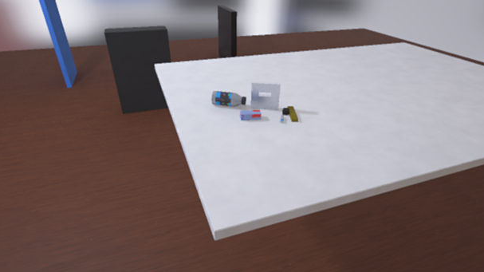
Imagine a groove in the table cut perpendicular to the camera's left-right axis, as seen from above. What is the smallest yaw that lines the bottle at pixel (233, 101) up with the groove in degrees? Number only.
79
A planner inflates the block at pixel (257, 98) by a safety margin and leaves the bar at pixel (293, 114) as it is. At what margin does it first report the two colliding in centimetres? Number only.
3.3
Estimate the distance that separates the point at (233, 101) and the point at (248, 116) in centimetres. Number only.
10.3
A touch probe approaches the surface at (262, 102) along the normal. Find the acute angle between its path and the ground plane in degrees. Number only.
0
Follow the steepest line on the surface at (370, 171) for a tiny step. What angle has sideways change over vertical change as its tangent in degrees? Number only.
90
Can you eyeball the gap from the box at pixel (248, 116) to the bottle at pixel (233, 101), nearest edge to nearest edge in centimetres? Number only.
6.0
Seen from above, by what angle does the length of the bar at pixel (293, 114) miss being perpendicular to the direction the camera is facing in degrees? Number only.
89
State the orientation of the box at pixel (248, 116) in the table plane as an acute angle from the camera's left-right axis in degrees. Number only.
8
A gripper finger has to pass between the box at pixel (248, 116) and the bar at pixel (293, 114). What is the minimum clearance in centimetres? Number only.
10.4
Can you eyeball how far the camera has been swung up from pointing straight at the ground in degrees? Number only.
59
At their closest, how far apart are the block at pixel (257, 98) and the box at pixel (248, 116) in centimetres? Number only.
5.7
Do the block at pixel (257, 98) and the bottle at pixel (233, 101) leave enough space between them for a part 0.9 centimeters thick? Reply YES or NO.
YES
